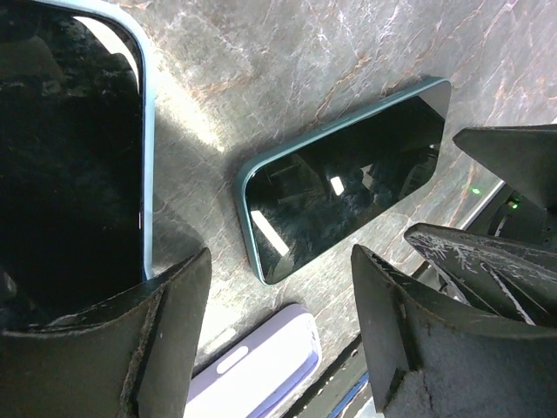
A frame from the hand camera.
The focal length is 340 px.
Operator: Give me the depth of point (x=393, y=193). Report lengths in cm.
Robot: About 21 centimeters.
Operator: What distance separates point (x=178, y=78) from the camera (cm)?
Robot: It's about 11 centimeters away.
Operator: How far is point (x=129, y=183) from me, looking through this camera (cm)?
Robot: Roughly 11 centimeters.
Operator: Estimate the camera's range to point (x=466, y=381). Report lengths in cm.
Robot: Looks like 6 centimeters.
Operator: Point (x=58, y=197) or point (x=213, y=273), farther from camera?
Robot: I think point (x=213, y=273).
